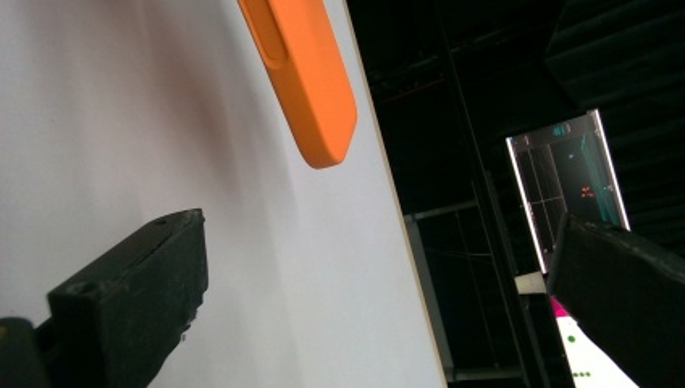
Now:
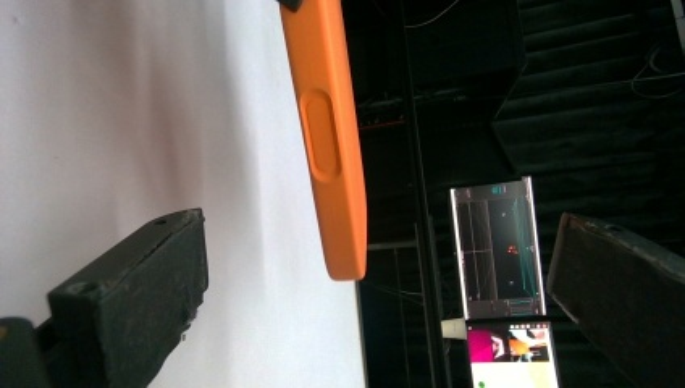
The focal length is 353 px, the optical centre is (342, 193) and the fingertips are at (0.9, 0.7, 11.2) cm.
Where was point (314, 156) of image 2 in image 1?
[263, 46]
